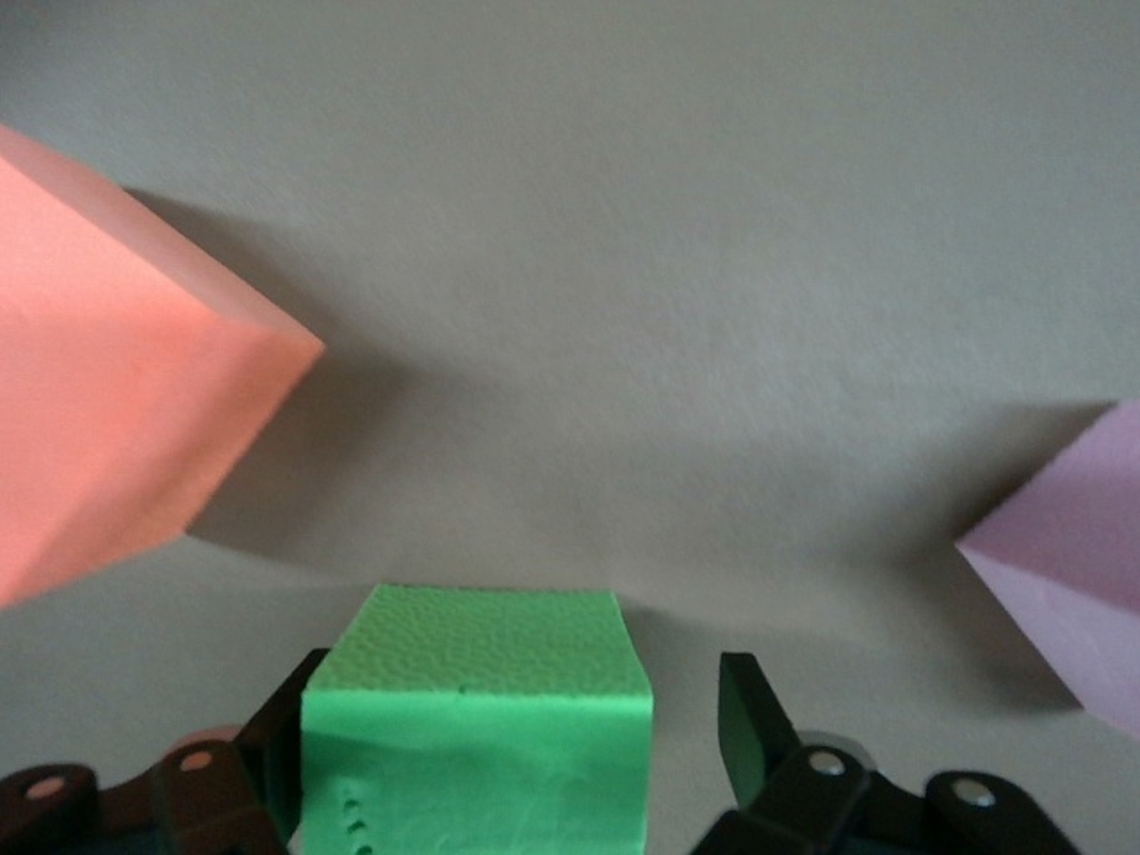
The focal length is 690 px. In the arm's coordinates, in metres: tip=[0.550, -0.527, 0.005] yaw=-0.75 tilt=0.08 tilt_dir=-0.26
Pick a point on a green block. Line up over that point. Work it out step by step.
Green block: pixel (478, 734)
Where the gripper would land: (532, 696)
Error right in the image ~ -0.009 m
Error up in the image ~ 0.014 m, ignoring height (the point only appears below the landing spot because of the viewpoint)
Image right, in the arm's axes = (cos(yaw), sin(yaw)) = (cos(-0.75), sin(-0.75)) = (0.732, -0.682)
Image up, in the arm's axes = (-sin(yaw), cos(yaw)) = (0.682, 0.732)
Move = error right * image right + error up * image up = -0.009 * (0.732, -0.682) + 0.014 * (0.682, 0.732) = (0.003, 0.016) m
Goal = tip + move = (0.550, -0.527) + (0.003, 0.016) = (0.553, -0.511) m
Distance to move = sqrt(0.003**2 + 0.016**2) = 0.016 m
Lined up before the move (within 0.02 m)? 0.016 < 0.02, so yes
